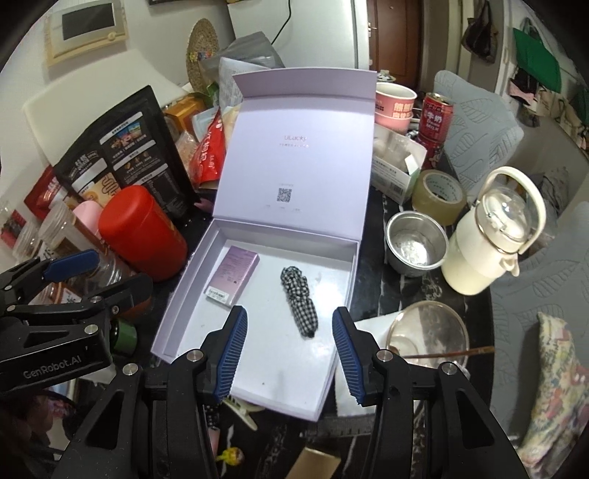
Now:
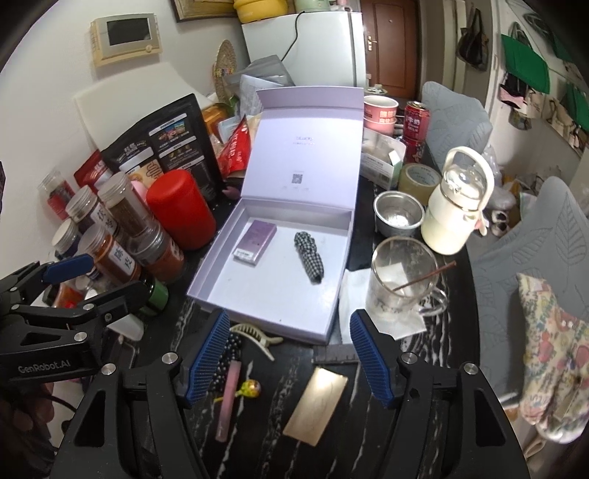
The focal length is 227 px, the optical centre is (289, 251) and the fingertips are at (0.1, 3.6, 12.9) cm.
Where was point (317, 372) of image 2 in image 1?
[305, 451]
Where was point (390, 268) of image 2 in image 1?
[401, 317]
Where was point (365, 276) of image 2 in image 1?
[371, 329]
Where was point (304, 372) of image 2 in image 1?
[292, 445]
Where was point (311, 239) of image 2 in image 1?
[303, 279]
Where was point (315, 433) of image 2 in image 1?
out of view
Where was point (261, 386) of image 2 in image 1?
[244, 455]
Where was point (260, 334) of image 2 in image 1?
[239, 402]
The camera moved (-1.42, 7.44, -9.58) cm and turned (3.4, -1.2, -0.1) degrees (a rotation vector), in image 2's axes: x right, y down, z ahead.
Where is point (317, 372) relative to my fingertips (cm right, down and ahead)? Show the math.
In image 1: (305, 451)
Lens distortion: too large to triangulate
Depth: about 25.2 cm
Right of the camera: about 3.4 cm
Down from the camera: about 15.0 cm
Offset = (right, down, depth) - fingertips = (3.4, 15.0, 25.2) - (0.1, 3.6, 12.9) = (3.3, 11.4, 12.3) cm
If I closed now, would that point be between the fingertips? no
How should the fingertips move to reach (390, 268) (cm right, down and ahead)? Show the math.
In image 1: (401, 317)
Lens distortion: too large to triangulate
Depth: about 30.1 cm
Right of the camera: about 14.3 cm
Down from the camera: about 2.4 cm
Offset = (right, down, depth) - fingertips = (14.3, 2.4, 30.1) - (0.1, 3.6, 12.9) = (14.2, -1.2, 17.2) cm
If I closed now, would that point be between the fingertips? no
